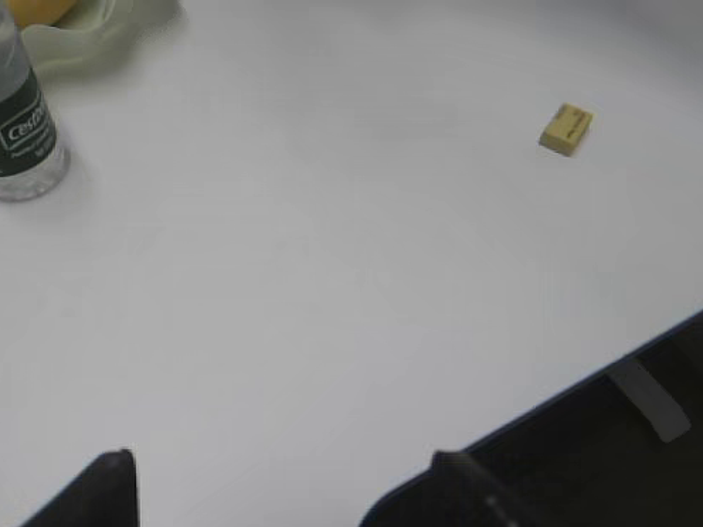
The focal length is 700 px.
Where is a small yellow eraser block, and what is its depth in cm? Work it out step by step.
Location: (567, 128)
Opposite edges: (554, 149), (579, 109)
Size in pixels = √((579 - 554)² + (149 - 109)²) = 47 px
Physical size ≈ 3.1 cm
Distance = focal length × physical size / size in pixels = 700 × 3.1 / 47 = 46.2 cm
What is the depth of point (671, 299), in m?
0.386
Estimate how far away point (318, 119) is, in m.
0.464
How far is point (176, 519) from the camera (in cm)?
32.8
